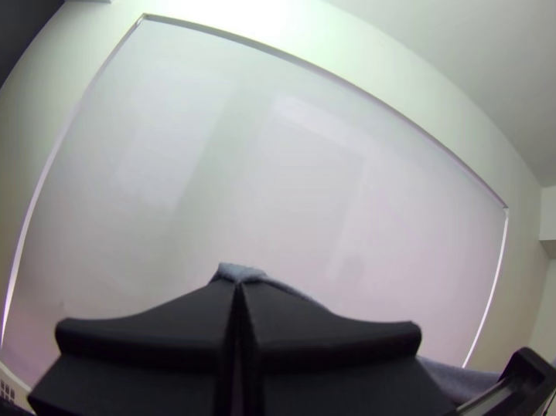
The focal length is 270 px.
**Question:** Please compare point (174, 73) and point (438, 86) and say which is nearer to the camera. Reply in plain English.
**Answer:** Between point (174, 73) and point (438, 86), the one that comes first in depth is point (174, 73).

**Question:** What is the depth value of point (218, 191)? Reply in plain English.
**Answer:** The z-distance from the camera to point (218, 191) is 73.1 cm.

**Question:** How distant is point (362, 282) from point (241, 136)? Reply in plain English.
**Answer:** The distance from point (241, 136) to point (362, 282) is 58.3 cm.

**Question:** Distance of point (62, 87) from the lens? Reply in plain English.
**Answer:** The image puts point (62, 87) at a depth of 65.3 cm.

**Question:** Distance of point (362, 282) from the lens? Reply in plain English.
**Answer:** From where the picture was taken, point (362, 282) is about 79.3 cm away.

